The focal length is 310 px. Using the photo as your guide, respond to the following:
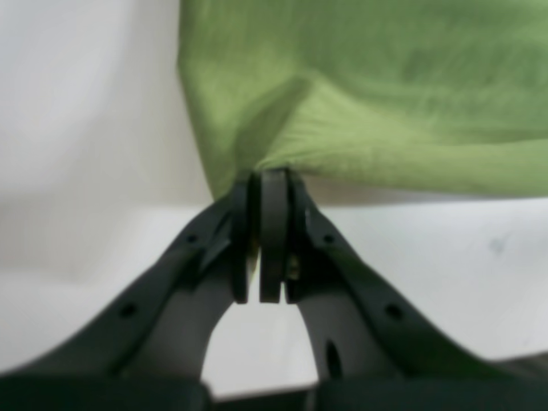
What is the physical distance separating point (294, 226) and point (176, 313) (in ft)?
0.149

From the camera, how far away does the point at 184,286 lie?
7.0 centimetres

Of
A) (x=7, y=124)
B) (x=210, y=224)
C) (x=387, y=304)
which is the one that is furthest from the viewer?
(x=7, y=124)

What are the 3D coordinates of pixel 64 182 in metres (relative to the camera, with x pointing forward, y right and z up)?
(0.208, -0.144, 0.015)

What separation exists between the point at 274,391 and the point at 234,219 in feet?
0.626

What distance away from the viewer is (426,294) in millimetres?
243

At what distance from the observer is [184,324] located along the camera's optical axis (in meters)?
0.071

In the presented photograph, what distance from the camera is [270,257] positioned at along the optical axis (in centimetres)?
9.5

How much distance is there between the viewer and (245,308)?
8.75 inches

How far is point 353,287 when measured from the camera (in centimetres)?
6.8

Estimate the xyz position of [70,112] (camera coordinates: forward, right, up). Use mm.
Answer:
(209, -140, 64)

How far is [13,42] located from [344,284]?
0.884ft

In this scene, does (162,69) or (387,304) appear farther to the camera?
(162,69)

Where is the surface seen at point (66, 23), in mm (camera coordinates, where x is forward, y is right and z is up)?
(209, -143, 126)

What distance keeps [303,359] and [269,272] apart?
0.547ft

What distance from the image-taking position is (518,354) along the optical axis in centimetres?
25.5

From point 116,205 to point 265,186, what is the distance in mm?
155

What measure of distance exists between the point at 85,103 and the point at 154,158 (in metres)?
0.060

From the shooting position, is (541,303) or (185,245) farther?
(541,303)

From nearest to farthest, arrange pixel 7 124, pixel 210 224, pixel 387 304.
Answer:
pixel 387 304 < pixel 210 224 < pixel 7 124

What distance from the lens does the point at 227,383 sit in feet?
0.730

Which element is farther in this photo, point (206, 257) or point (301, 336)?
point (301, 336)

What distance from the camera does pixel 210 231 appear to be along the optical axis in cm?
8.9
